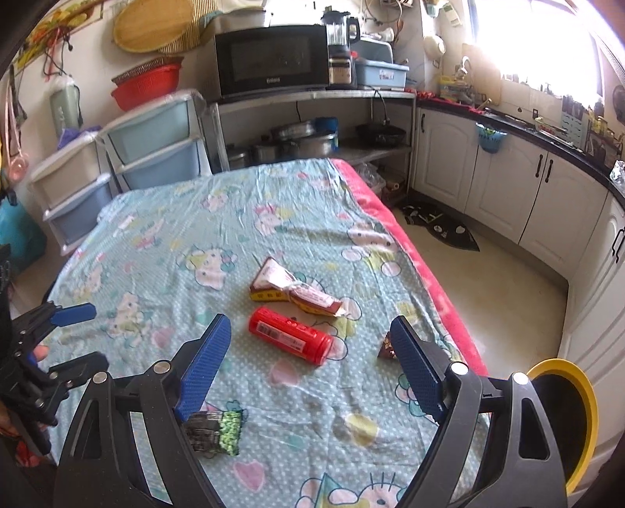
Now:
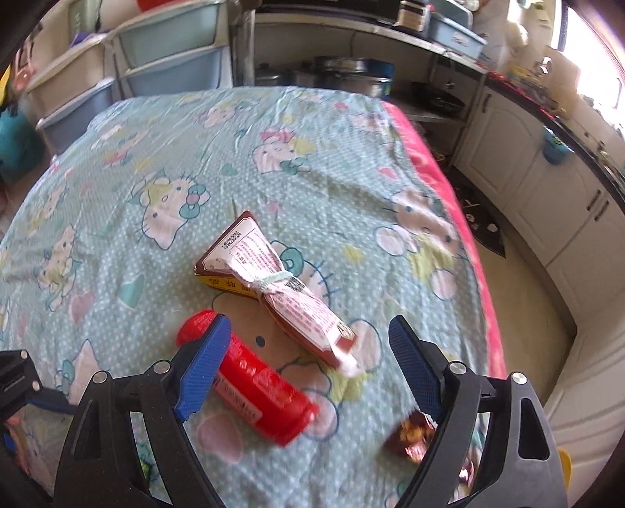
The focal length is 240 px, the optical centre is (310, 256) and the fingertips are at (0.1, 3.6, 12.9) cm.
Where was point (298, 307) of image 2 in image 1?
[309, 292]
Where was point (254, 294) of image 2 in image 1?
[285, 295]
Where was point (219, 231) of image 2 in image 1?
[251, 273]
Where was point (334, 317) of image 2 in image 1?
[328, 295]
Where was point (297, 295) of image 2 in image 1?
[307, 288]
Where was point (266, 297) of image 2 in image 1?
[292, 291]
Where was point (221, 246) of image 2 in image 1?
[261, 275]
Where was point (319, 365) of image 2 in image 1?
[328, 323]
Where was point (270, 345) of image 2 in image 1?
[299, 319]
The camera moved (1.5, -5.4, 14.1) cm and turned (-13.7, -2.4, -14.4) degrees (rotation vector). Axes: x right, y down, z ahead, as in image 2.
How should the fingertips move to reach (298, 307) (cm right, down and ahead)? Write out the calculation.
Same point in image 1: (309, 292)
Lens distortion: small
Without the rotation = (309, 292) rotated by (13.7, 2.4, 14.4) degrees = (317, 235)
Shift in y = 235 - 307 = -72 px
Pixels from centre = 235 - 256 = -21 px
Depth = (focal length × move down - pixels from centre × move ahead) / shift = (240 × (-5.4) - (-21) × 14.1) / (-72) = (-1296 - (-296.1)) / (-72) = -999.9 / (-72) = 13.9 cm
Right of the camera = (x - centre x) × depth / focal length = (298 - 310) × 13.9 / 240 = -0.7 cm
Down from the camera = (y - centre y) × depth / focal length = (307 - 256) × 13.9 / 240 = 3.0 cm
Offset = (right, down, depth) - fingertips = (-0.7, 3.0, 13.9) - (0.1, 3.6, 12.9) = (-0.8, -0.6, 1.0) cm
Between the fingers? maybe
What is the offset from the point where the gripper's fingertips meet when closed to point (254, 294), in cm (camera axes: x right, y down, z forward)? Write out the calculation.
Same point in image 1: (285, 295)
Lens distortion: small
Without the rotation = (285, 295) rotated by (13.7, 2.4, 14.4) degrees = (294, 232)
Shift in y = 232 - 294 = -62 px
Pixels from centre = 232 - 256 = -24 px
Depth = (focal length × move down - pixels from centre × move ahead) / shift = (240 × (-5.4) - (-24) × 14.1) / (-62) = (-1296 - (-338.4)) / (-62) = -957.6 / (-62) = 15.4 cm
Right of the camera = (x - centre x) × depth / focal length = (254 - 310) × 15.4 / 240 = -3.6 cm
Down from the camera = (y - centre y) × depth / focal length = (294 - 256) × 15.4 / 240 = 2.4 cm
Offset = (right, down, depth) - fingertips = (-3.6, 2.4, 15.4) - (0.1, 3.6, 12.9) = (-3.7, -1.2, 2.5) cm
Between the fingers? no
